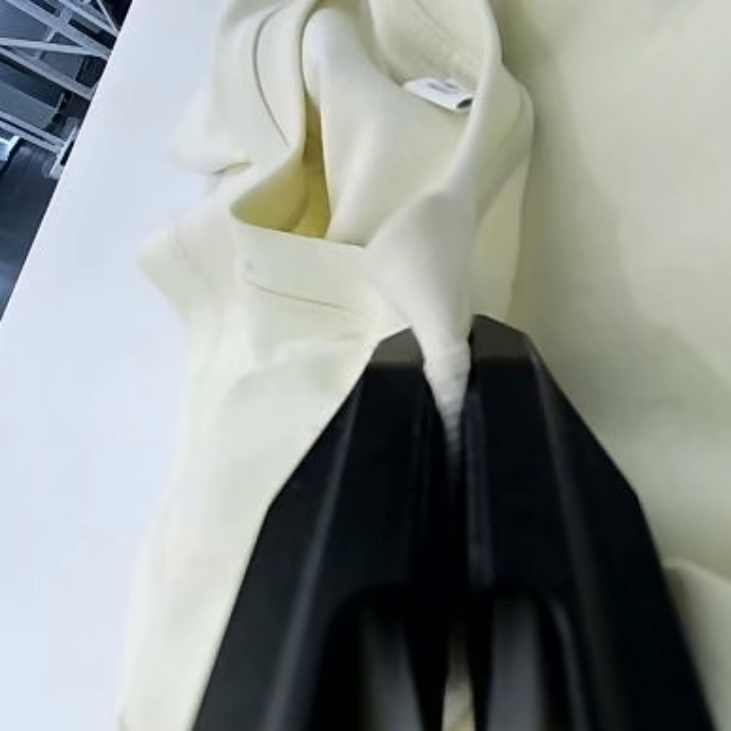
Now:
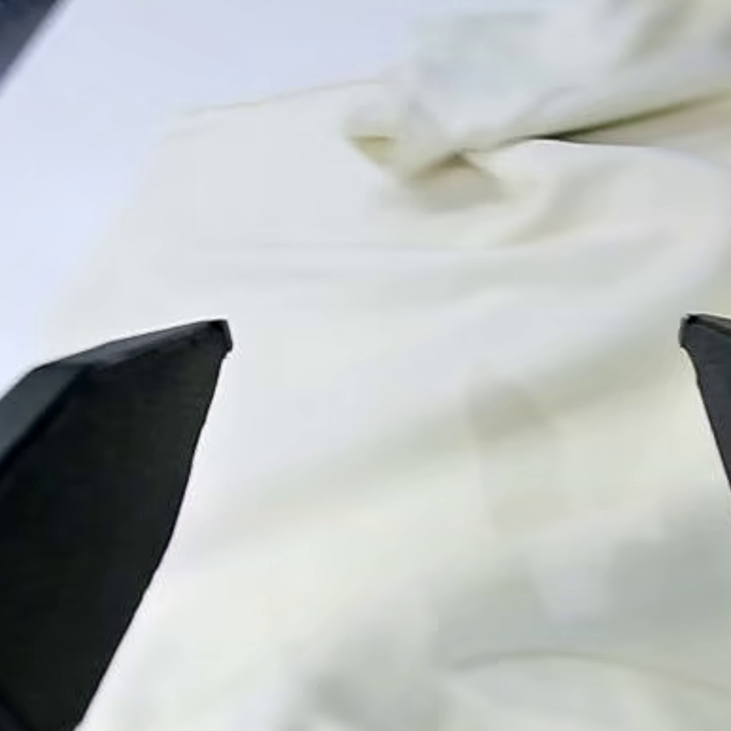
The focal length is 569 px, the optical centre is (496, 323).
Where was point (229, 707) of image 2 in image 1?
out of view
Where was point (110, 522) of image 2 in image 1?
on the gripper
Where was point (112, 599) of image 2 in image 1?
on the gripper
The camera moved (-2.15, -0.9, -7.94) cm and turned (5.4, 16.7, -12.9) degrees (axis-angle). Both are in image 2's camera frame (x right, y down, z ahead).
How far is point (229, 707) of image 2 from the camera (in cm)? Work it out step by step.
Same point in image 1: out of view, so can't triangulate
Depth by eye ≈ 17.3 cm
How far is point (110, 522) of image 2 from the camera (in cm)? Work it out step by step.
Same point in image 1: it moves with the camera, so can't triangulate
Depth by eye ≈ 6.8 cm
